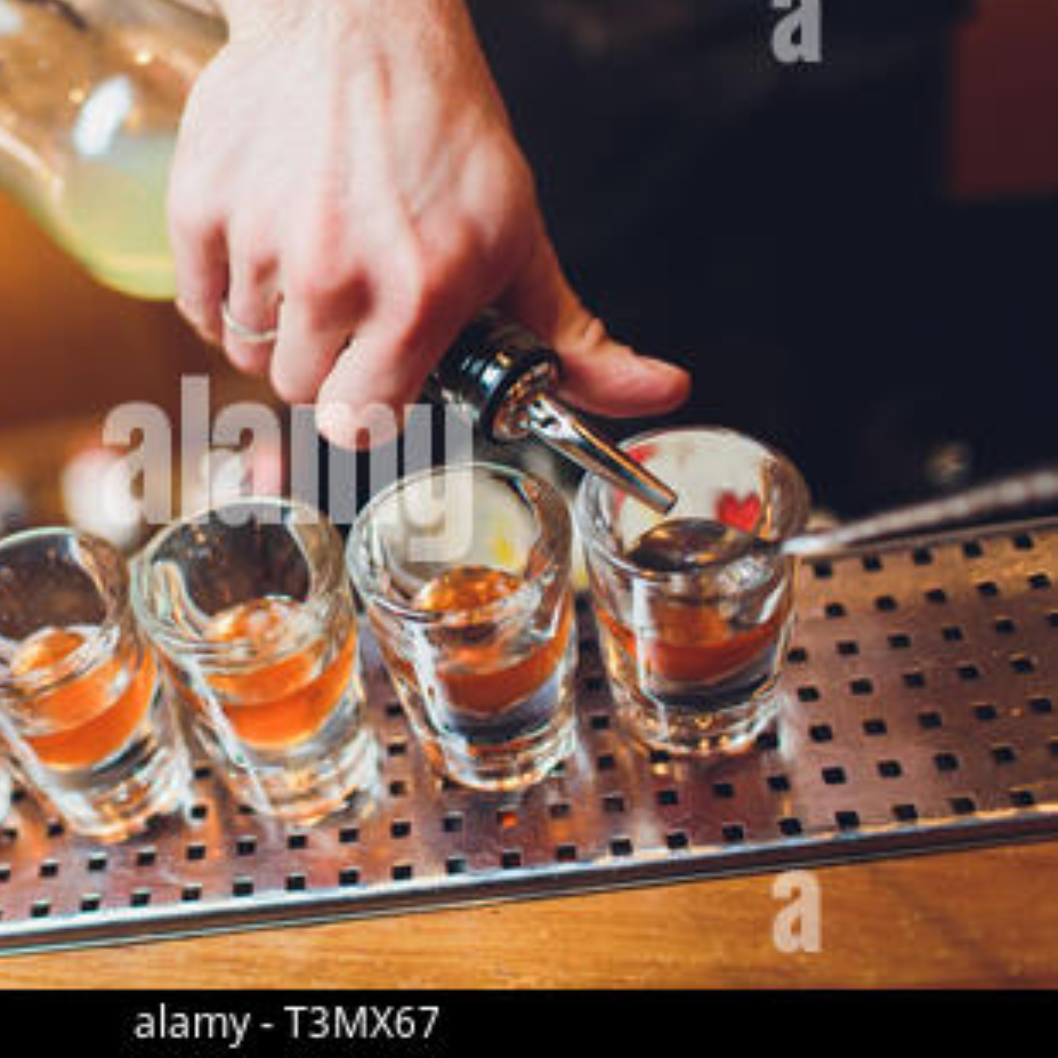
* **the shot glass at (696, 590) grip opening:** 4.3 cm.
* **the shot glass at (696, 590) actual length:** 6.8 cm.
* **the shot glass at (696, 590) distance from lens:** 42.7 cm.
